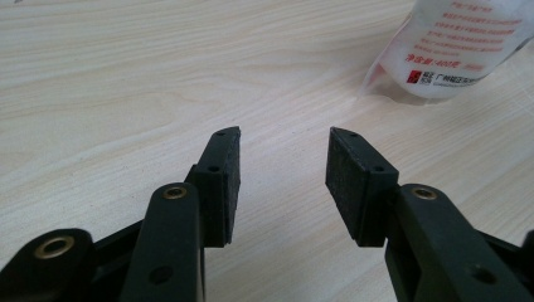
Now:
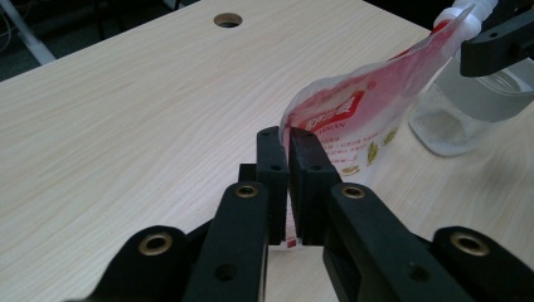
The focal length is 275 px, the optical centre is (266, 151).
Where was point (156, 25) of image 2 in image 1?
out of view
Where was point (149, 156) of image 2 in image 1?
out of view
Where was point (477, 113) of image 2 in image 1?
out of view
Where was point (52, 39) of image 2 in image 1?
out of view
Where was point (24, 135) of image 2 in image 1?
out of view
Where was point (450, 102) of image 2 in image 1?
out of view
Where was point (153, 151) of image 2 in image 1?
out of view
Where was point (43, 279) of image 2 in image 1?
[120, 34]
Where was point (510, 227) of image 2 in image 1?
out of view
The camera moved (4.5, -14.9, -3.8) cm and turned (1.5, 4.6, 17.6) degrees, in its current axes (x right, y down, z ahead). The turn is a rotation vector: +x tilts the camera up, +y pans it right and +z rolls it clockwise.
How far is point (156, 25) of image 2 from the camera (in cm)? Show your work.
In image 1: out of view, so can't triangulate
Depth ~ 44.8 cm
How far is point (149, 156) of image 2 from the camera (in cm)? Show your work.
In image 1: out of view, so can't triangulate
Depth ~ 30.2 cm
